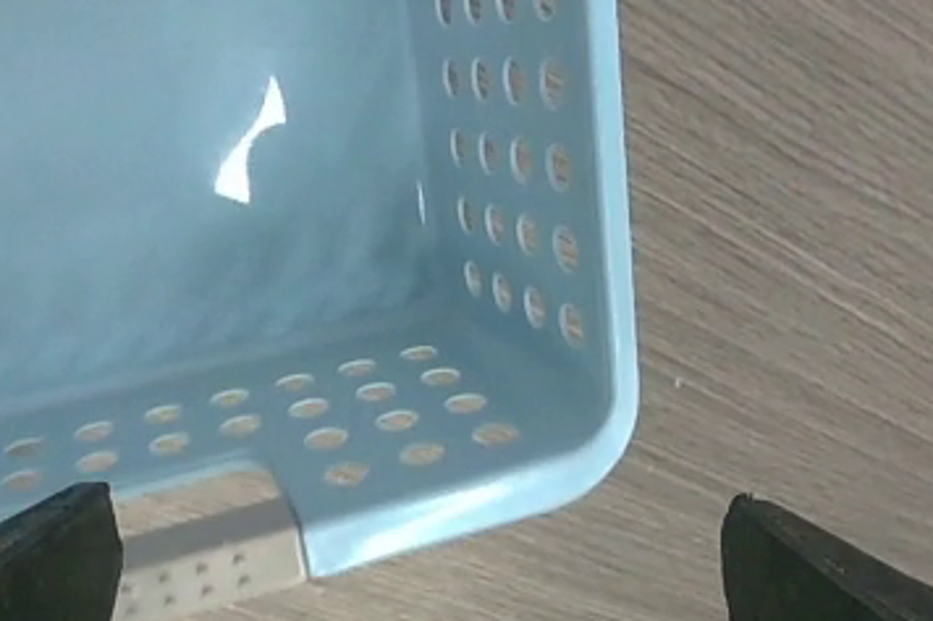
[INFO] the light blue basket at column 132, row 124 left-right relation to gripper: left
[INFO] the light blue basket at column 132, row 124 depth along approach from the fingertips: 10.5 centimetres
